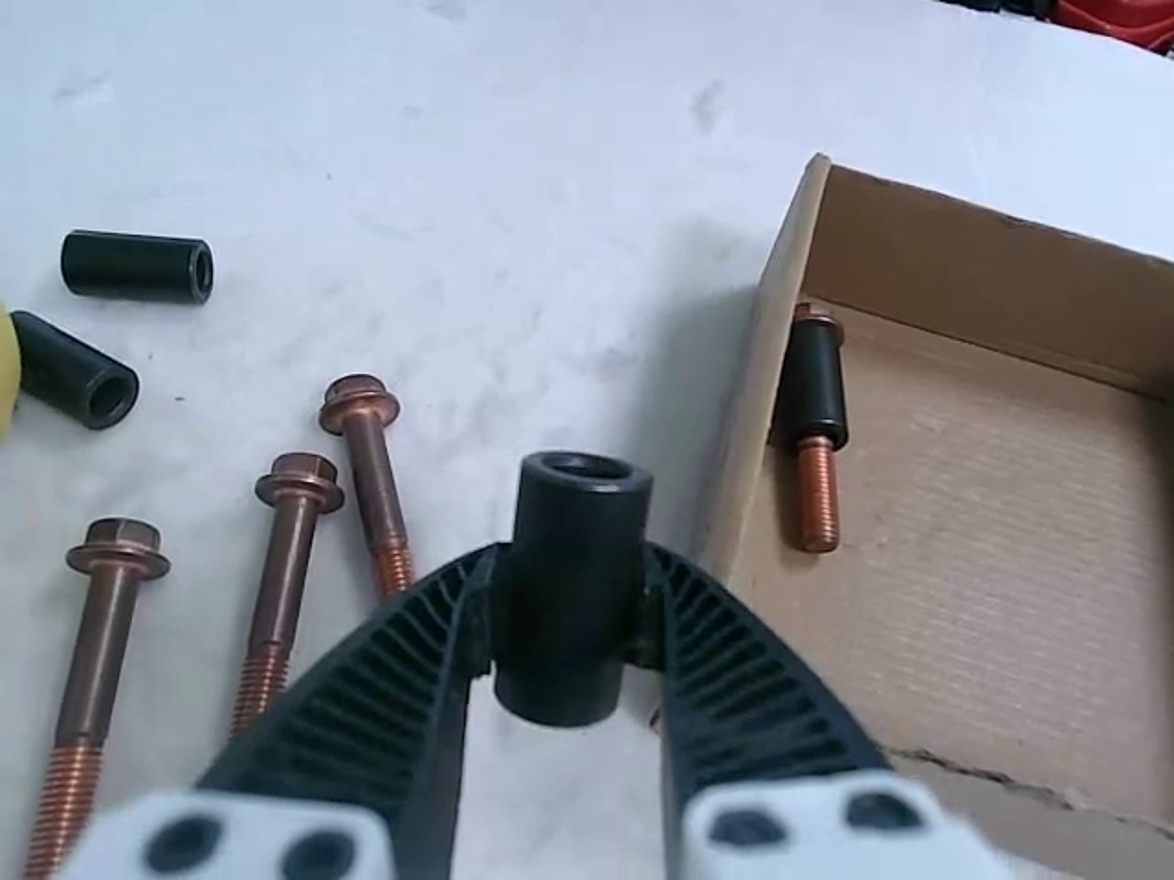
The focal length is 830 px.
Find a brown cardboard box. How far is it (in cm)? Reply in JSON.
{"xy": [987, 615], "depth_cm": 22.3}
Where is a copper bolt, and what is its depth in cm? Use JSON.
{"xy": [120, 558], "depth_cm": 18.7}
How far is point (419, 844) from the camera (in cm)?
8.2
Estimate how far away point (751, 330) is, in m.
0.247
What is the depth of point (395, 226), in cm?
27.0
